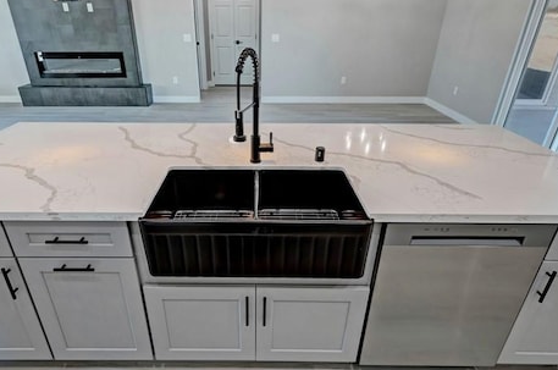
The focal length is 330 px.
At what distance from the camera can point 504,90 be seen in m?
4.45

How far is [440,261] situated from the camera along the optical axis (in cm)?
129

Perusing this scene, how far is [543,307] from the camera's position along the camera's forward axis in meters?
1.41

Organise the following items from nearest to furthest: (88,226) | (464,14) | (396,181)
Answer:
(88,226) → (396,181) → (464,14)

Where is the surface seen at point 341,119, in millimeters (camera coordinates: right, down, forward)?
(974, -1061, 5314)

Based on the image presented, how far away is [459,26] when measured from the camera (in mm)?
5319

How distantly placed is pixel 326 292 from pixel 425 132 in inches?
46.6

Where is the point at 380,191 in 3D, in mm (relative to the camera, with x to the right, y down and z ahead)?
(384, 22, 1291)

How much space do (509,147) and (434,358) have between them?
1.12 meters

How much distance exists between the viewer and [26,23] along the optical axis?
199 inches

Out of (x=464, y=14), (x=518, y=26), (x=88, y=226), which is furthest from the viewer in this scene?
(x=464, y=14)

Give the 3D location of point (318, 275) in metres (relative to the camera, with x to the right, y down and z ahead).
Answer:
(0.14, 0.34, 1.26)

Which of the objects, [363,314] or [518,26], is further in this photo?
[518,26]

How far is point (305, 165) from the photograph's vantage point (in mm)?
1489

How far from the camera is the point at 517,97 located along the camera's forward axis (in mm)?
4462

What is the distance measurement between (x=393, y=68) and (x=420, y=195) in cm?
546

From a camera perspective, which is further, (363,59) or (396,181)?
(363,59)

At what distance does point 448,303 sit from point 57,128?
2.21 m

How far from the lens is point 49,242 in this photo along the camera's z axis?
44.7 inches

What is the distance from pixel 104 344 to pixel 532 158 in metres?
2.15

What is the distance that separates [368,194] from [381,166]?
0.95 feet

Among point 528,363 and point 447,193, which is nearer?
point 447,193

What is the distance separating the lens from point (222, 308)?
4.37 ft
